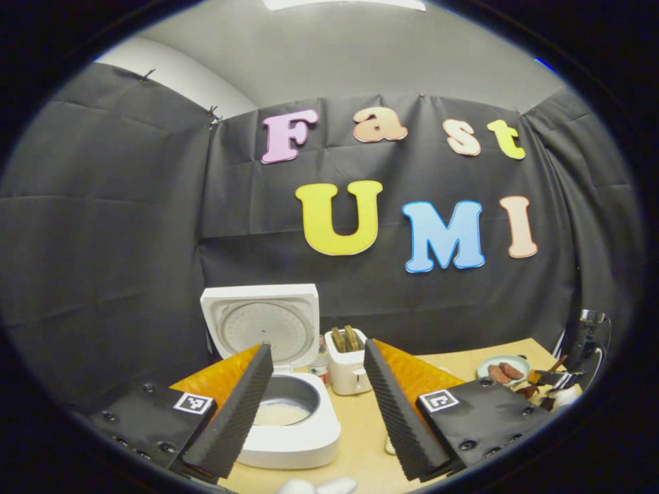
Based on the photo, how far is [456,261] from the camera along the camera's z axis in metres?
0.845

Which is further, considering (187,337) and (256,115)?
(256,115)

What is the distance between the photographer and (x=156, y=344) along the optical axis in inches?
24.87

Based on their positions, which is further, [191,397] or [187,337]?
[187,337]

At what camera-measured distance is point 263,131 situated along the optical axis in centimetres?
104.3

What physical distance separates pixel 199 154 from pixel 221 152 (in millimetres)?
139

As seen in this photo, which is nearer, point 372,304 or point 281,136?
point 372,304

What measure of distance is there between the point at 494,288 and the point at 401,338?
0.526 m

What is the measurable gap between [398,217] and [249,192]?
0.722 m

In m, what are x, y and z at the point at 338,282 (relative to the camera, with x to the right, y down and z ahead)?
(0.038, 0.172, 0.927)

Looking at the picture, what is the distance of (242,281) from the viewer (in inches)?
38.85

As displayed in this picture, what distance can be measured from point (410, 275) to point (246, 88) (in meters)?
3.256

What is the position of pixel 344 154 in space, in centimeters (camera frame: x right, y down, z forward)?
(7.8, -49.4, 94.8)

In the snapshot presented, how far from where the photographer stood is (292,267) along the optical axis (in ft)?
3.152

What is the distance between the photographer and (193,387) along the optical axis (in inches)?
2.80

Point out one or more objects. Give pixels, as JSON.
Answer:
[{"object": "opened cooker", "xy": [289, 433]}]

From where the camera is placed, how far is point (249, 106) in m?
2.407

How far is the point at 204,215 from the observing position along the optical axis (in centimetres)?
102.9
